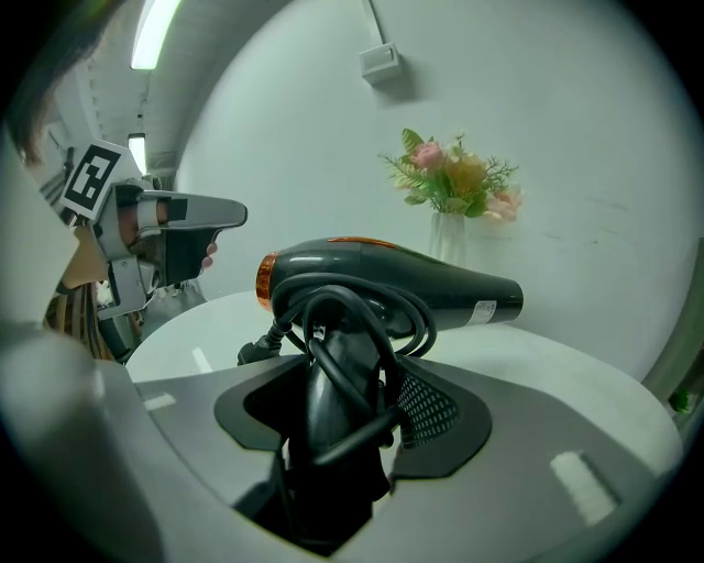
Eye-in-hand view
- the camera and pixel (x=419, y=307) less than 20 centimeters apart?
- yep
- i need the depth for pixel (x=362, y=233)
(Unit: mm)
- 403 millimeters
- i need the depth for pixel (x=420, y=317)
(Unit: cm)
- 9.4 centimeters
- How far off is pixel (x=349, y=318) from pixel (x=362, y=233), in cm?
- 34.0 centimeters
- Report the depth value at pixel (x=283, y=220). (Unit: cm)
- 54.5 centimeters
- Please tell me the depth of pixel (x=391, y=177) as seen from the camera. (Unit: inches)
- 12.6 inches
